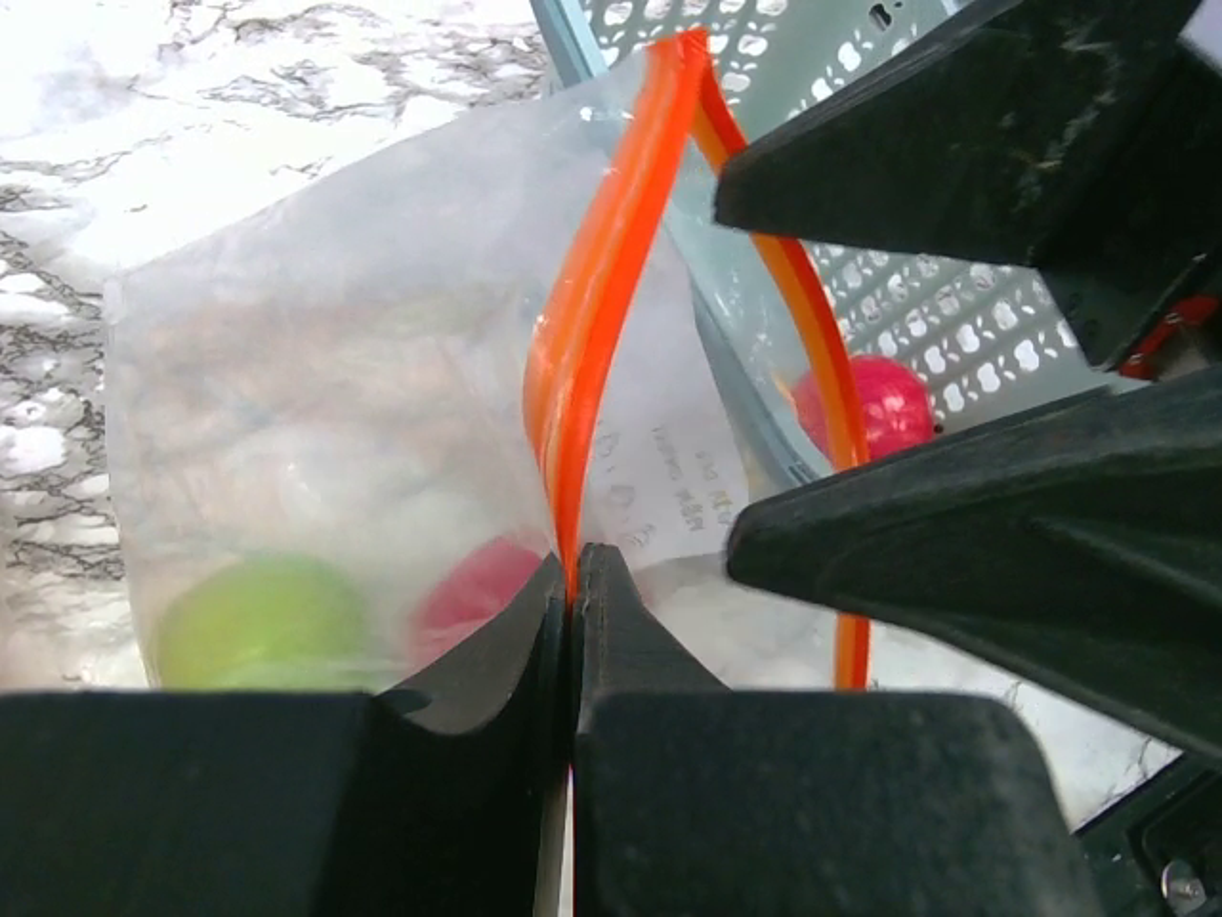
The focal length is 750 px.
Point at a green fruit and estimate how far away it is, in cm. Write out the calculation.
Position in the image: (273, 621)
Opposite edges: (161, 621), (365, 621)
Apparent size = 365 - 161 = 204 px
Physical size ≈ 8.2 cm
Depth = focal length × physical size / apparent size = 750 × 8.2 / 204 = 30.1 cm
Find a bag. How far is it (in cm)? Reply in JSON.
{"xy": [358, 419], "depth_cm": 35.8}
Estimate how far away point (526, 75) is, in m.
0.463
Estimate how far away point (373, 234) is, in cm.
38.1
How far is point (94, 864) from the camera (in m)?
0.029
